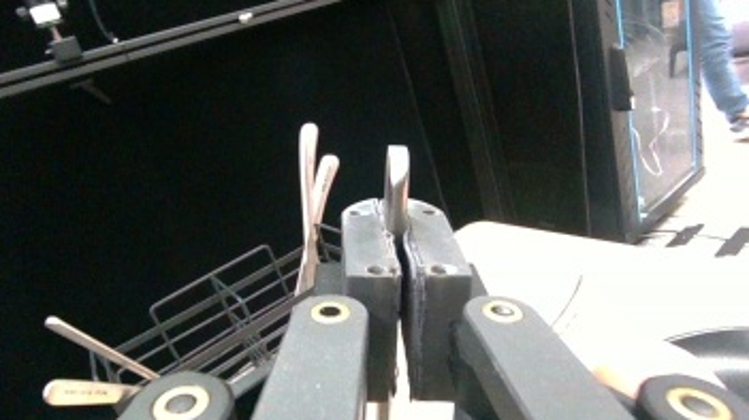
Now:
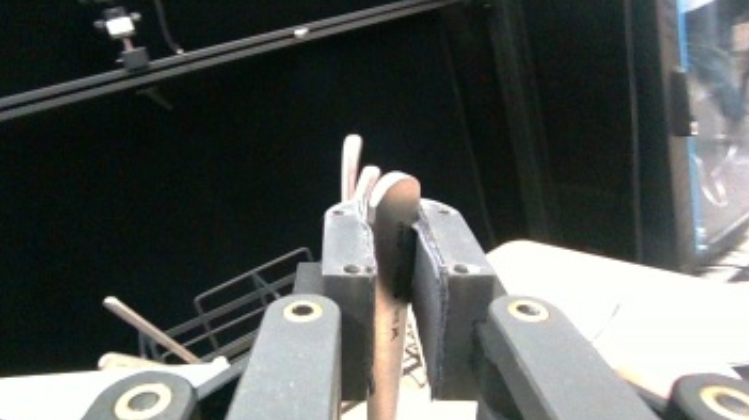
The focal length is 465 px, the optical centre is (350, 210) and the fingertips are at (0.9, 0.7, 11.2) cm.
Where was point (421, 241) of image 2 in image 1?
[403, 242]
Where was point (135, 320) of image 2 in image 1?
[82, 339]
